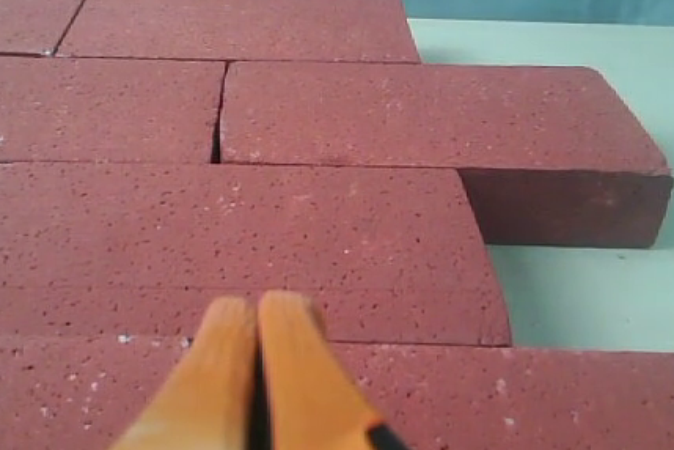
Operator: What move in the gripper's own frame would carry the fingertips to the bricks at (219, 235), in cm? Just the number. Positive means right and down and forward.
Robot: (-2, 9, 21)
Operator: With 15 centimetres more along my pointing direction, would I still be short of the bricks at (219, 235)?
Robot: yes
